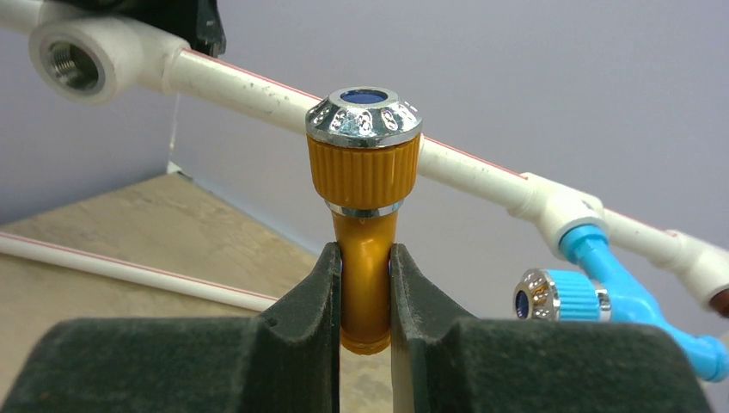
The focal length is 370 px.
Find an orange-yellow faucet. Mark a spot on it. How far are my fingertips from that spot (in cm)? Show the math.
Where the fingertips would meet: at (367, 251), depth ≈ 15.0 cm
Orange-yellow faucet: at (363, 124), depth ≈ 10.7 cm
Forward = object depth - fingertip depth = 10.7 - 15.0 = -4.3 cm
Right of the fingertips ≈ -0.1 cm
Down from the fingertips ≈ -4.0 cm
Distance = sqrt(forward^2 + right^2 + down^2) = sqrt((-4.3)^2 + (-0.1)^2 + (-4.0)^2) = 5.9 cm
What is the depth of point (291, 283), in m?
0.65
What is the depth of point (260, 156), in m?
0.72
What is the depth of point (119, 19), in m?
0.19
